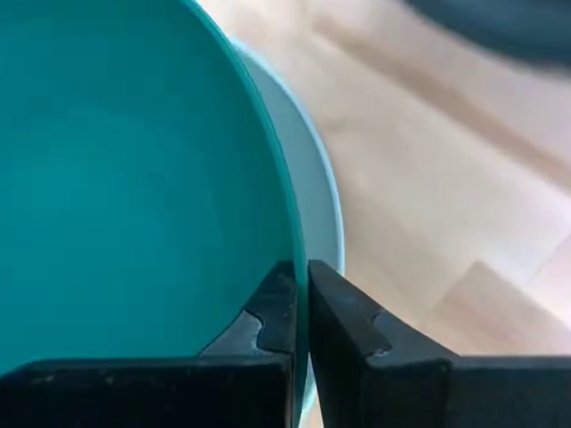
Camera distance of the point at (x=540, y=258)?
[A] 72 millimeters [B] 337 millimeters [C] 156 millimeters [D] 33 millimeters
C
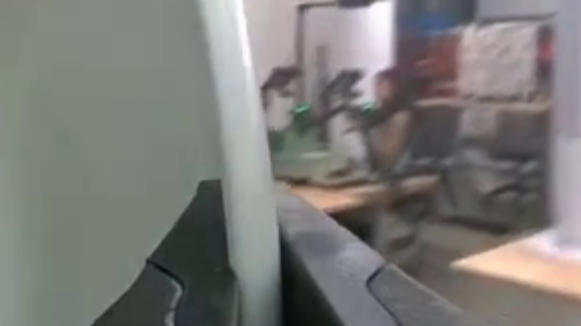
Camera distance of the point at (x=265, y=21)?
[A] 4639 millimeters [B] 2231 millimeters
A
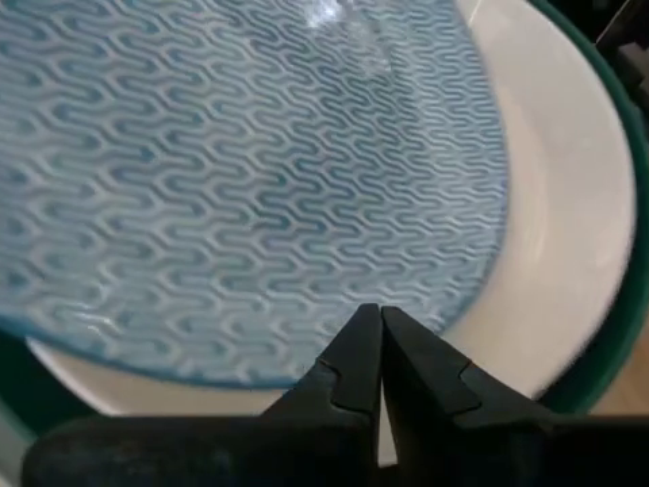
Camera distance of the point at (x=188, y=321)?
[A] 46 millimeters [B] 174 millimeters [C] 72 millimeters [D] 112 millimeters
D
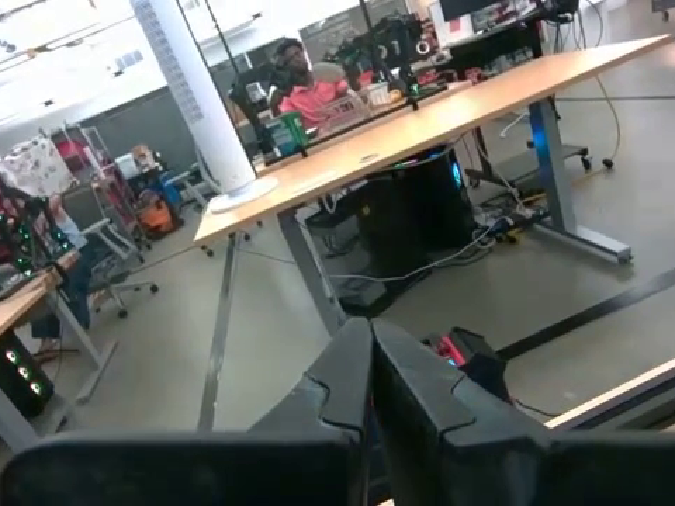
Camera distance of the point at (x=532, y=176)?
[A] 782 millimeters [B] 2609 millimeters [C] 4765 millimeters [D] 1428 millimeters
B
